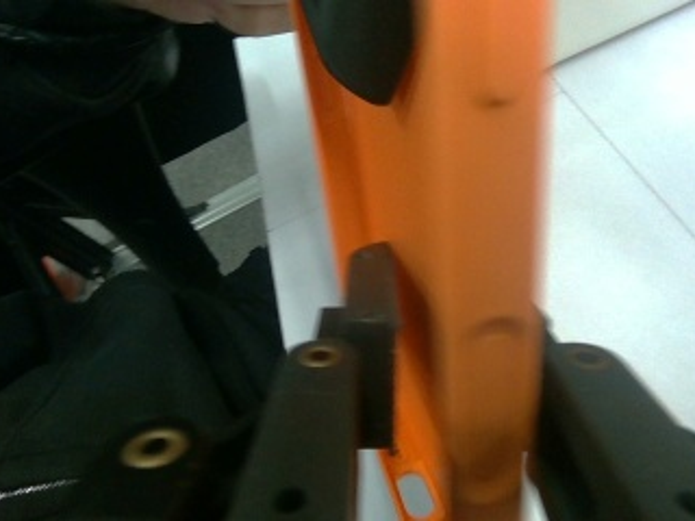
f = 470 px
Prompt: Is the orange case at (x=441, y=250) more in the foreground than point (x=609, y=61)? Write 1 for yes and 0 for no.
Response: 1

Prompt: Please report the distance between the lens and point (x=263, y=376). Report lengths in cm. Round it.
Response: It's roughly 30 centimeters from the lens.

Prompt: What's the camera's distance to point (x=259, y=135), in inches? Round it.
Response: Somewhere near 14 inches.

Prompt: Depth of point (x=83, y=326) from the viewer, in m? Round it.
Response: Roughly 0.32 meters from the viewpoint.

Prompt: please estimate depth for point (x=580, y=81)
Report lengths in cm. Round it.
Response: It's about 26 centimeters away.

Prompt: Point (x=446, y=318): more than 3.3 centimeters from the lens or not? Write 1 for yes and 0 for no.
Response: 1

